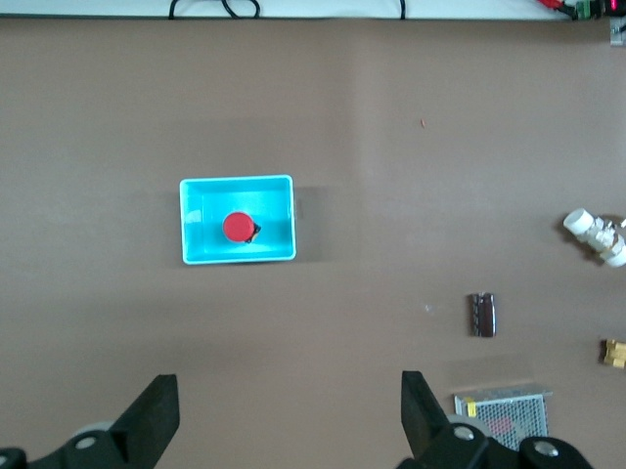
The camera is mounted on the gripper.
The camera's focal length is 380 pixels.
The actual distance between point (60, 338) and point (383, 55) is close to 0.63 m.
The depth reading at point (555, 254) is 0.57 m.
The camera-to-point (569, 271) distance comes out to 0.57 m.
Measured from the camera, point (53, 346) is 0.55 m away.
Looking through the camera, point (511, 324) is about 0.57 m away.
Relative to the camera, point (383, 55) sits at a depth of 0.56 m.
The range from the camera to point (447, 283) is 0.56 m.
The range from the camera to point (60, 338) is 0.55 m.
